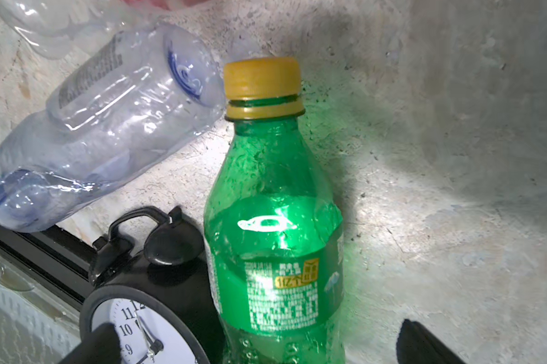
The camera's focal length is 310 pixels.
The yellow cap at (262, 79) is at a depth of 110 millimeters.
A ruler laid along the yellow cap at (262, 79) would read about 28 millimeters.
